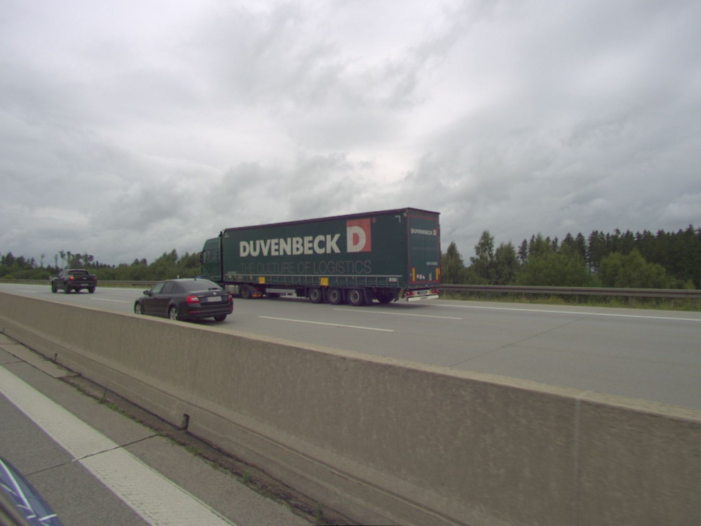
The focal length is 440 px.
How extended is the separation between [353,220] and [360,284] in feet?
9.06

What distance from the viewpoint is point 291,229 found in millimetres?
22239

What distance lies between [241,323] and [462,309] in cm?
961

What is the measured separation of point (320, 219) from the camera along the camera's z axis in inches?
817

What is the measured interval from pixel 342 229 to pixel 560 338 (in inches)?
450

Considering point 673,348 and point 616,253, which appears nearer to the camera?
point 673,348

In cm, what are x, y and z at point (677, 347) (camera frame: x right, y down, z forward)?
(675, 170, 892)

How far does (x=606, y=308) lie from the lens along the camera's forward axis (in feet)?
55.4

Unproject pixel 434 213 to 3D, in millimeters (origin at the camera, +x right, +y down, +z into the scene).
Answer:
(3231, -1833, 16691)

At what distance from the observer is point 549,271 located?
4022 centimetres

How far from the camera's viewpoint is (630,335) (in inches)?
409

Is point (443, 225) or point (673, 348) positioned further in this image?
point (443, 225)

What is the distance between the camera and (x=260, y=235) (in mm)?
23985

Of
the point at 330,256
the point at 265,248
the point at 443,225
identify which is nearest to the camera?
the point at 443,225

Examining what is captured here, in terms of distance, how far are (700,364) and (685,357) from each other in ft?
2.17

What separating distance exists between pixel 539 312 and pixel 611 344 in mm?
6492

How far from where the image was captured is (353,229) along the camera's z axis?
63.8ft

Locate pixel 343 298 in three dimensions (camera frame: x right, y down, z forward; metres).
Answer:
(-0.31, 1.60, 20.11)

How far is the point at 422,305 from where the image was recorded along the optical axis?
19807 millimetres

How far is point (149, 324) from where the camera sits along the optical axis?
14857mm

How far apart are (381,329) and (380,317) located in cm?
296

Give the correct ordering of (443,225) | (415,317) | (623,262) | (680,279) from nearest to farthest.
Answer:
(415,317) → (443,225) → (680,279) → (623,262)
